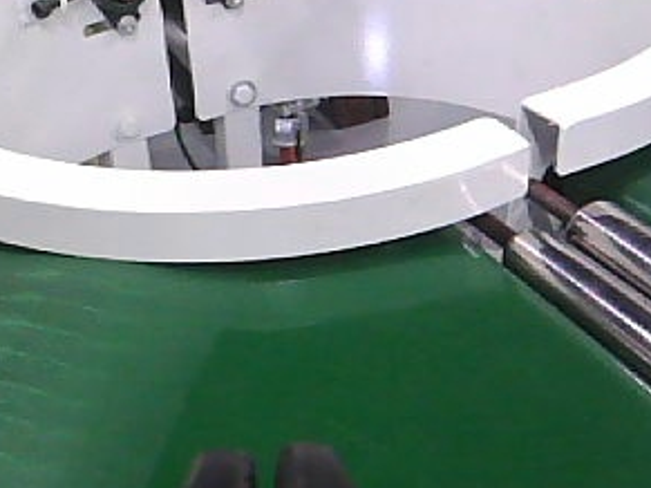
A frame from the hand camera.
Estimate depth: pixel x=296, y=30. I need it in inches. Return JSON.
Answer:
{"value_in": 42.8}
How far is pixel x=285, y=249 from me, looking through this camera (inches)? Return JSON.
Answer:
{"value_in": 21.9}
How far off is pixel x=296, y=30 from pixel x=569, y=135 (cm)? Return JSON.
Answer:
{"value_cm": 53.2}
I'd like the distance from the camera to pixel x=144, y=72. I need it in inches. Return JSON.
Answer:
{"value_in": 41.0}
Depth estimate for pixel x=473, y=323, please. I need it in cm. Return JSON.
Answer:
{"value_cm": 52.3}
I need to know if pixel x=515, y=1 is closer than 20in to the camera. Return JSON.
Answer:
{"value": false}
